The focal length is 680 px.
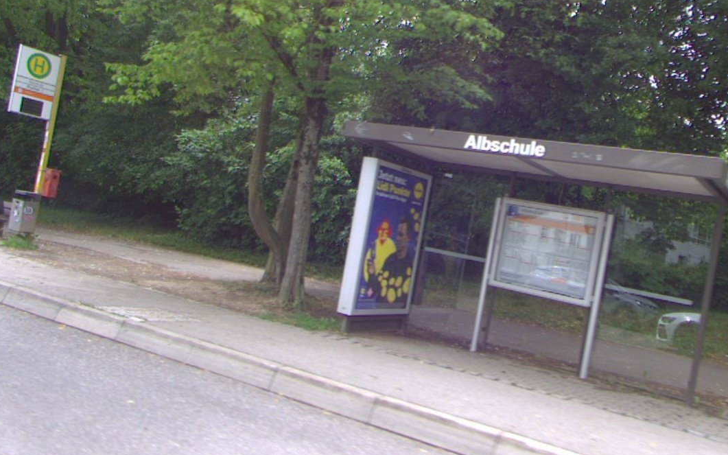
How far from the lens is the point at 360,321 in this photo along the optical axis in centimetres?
858

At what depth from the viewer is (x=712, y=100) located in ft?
43.1

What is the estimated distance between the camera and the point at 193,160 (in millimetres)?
18544

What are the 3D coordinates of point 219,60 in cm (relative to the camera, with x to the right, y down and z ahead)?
(-181, -206, 896)

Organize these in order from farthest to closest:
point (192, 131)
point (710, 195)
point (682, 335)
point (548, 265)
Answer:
point (192, 131), point (682, 335), point (548, 265), point (710, 195)

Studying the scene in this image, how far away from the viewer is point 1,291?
8.05 m

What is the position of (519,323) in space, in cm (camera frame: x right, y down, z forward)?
(293, 174, 1250)

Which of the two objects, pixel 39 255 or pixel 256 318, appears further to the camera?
pixel 39 255

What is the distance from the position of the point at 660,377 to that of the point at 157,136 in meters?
17.0

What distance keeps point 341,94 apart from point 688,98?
24.2 ft

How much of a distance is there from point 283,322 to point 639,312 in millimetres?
7937

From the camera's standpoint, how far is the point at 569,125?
42.9 ft

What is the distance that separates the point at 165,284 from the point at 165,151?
10.9 meters

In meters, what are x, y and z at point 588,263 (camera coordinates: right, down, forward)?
(2.68, 0.42, 7.82)

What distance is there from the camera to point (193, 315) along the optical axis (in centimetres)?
798

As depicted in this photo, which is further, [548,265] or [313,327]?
[313,327]

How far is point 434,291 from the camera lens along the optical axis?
14942 millimetres

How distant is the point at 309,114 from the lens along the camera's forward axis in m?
9.58

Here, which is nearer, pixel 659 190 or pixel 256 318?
pixel 659 190

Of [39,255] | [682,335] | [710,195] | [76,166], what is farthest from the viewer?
[76,166]

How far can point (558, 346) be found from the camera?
32.8ft

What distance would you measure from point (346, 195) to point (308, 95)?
600cm

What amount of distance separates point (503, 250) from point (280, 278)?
3959mm
